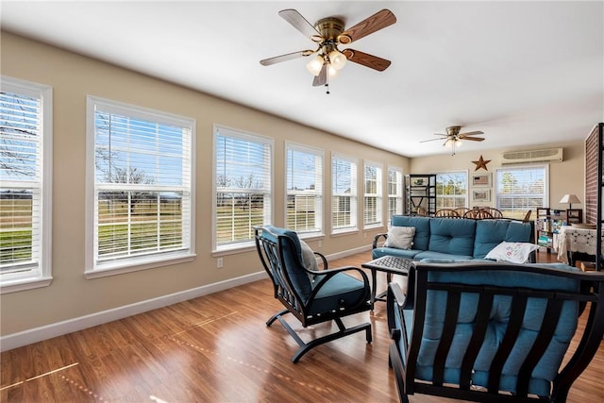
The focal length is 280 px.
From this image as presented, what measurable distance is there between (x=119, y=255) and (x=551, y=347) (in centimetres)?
350

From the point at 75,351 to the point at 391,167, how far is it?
7357mm

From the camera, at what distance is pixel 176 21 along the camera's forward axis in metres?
2.15

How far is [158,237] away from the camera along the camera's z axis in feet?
10.6

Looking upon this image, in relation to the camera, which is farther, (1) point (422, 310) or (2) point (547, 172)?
(2) point (547, 172)

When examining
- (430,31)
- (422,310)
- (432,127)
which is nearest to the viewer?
(422,310)

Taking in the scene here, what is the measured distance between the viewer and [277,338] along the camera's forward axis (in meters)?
2.49

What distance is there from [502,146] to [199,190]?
7330 millimetres

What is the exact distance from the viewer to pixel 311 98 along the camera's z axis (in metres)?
3.78

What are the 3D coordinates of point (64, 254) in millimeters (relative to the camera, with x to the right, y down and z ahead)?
(-2183, 486, 2547)

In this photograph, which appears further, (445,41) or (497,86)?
(497,86)

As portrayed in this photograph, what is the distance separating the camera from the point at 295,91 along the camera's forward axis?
3516 millimetres

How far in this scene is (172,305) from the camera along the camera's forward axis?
3.25 meters

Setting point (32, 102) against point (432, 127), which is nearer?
point (32, 102)

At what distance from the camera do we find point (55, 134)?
98.1 inches

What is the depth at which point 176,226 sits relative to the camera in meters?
3.40

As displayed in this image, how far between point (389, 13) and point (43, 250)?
331 centimetres

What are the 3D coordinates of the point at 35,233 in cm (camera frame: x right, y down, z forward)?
(-234, 28, 243)

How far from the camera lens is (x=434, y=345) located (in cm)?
133

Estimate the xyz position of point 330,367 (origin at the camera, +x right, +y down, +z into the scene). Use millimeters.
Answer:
(215, 1239, 2066)

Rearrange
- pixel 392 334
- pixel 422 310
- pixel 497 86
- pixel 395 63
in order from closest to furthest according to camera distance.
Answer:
pixel 422 310, pixel 392 334, pixel 395 63, pixel 497 86

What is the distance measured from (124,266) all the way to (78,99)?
5.54ft

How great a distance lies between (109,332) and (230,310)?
3.71 feet
